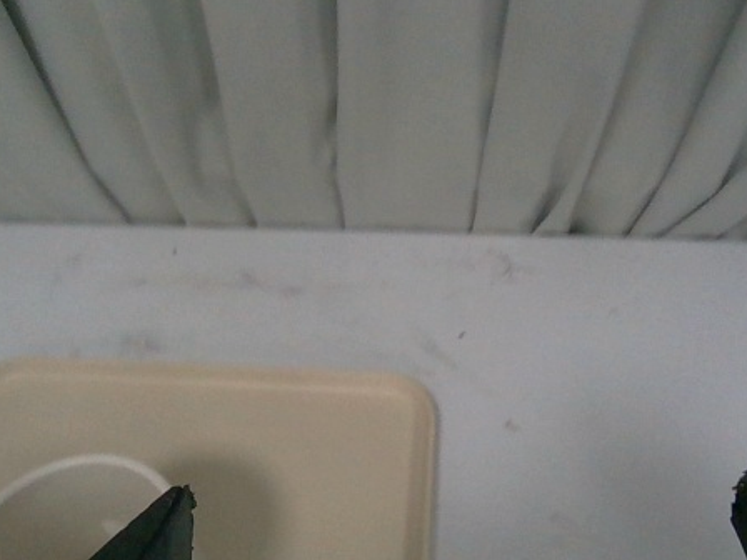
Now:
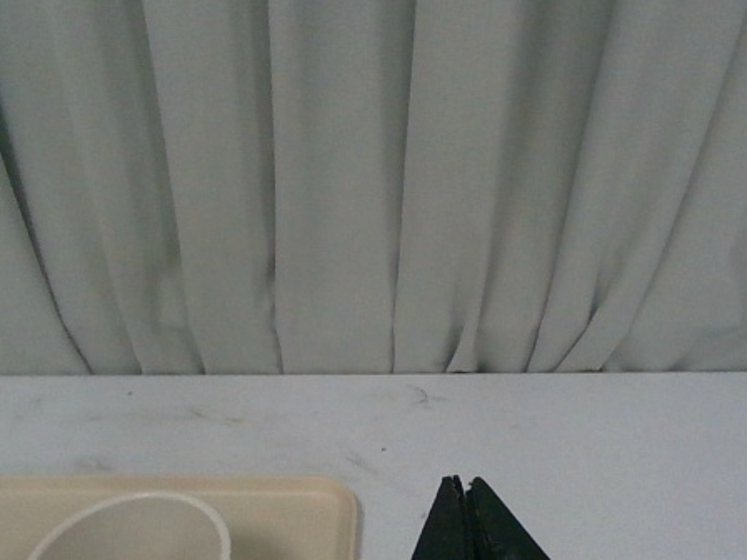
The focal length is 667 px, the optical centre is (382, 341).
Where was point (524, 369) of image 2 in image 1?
[628, 231]
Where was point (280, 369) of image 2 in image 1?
[341, 223]
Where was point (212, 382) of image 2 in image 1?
[265, 241]
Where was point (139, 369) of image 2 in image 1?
[181, 219]
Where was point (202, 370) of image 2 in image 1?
[252, 222]
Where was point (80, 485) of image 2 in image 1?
[130, 371]
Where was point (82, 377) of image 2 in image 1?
[119, 228]
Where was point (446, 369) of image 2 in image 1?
[535, 228]
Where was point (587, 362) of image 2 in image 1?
[709, 227]
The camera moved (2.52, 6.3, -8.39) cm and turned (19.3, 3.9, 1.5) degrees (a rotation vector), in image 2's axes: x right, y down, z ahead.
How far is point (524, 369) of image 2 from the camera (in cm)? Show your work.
In image 1: (628, 231)
Lens distortion: small
Without the rotation = (628, 231) rotated by (-19.3, -3.9, -1.5) degrees = (577, 452)
Parallax in y = 452 - 369 = 83 px
Pixels from centre = 452 - 341 = 111 px
Depth = (focal length × move down - pixels from centre × move ahead) / parallax = (667 × 6.3 - 111 × (-8.39)) / 83 = (4202.1 - (-931.29)) / 83 = 5133.39 / 83 = 61.8 cm
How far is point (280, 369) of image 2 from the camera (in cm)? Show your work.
In image 1: (341, 223)
Lens distortion: small
Without the rotation = (341, 223) rotated by (-19.3, -3.9, -1.5) degrees = (295, 452)
Parallax in y = 452 - 369 = 83 px
Pixels from centre = 452 - 341 = 111 px
Depth = (focal length × move down - pixels from centre × move ahead) / parallax = (667 × 6.3 - 111 × (-8.39)) / 83 = (4202.1 - (-931.29)) / 83 = 5133.39 / 83 = 61.8 cm
